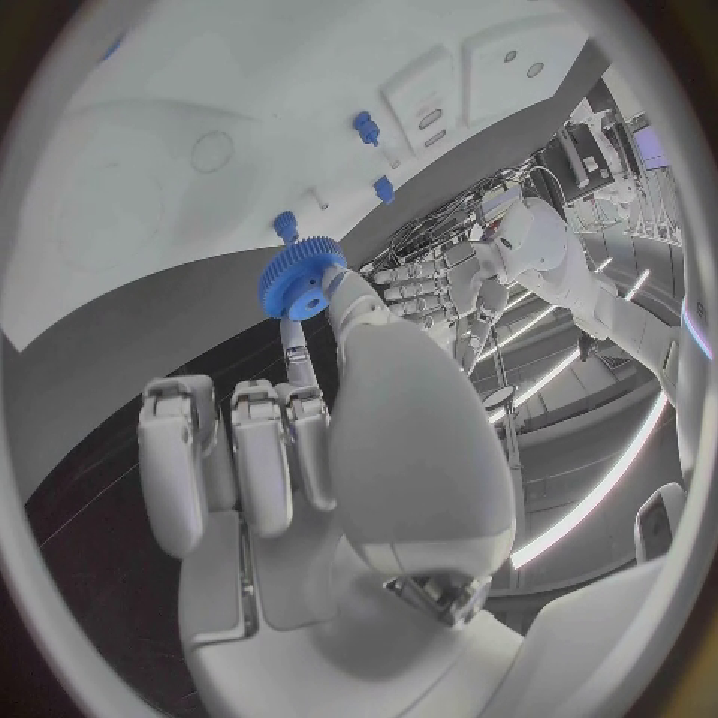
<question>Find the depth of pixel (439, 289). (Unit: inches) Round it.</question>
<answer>It's 11 in away.</answer>
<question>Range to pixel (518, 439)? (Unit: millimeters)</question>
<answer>Maybe 2588 mm.</answer>
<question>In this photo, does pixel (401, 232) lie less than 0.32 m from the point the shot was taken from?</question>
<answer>no</answer>
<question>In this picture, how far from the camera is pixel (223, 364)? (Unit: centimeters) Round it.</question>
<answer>Close to 66 cm.</answer>
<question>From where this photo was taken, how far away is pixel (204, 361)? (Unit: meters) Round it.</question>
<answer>It's about 0.61 m away.</answer>
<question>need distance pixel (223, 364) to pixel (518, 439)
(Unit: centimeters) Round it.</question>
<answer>I get 391 cm.</answer>
